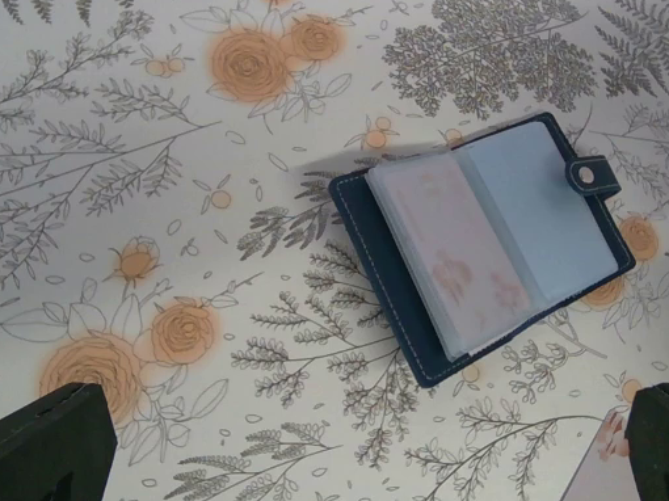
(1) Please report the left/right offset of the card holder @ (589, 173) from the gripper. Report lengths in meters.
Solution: Roughly 0.120 meters to the right for the card holder @ (589, 173).
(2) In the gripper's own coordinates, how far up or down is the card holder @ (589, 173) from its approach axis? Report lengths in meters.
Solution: The TCP, moving up or down in gripper coordinates to center on the card holder @ (589, 173), needs to go 0.041 meters down.
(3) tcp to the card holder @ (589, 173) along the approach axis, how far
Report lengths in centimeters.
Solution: Something like 21.9 centimeters.
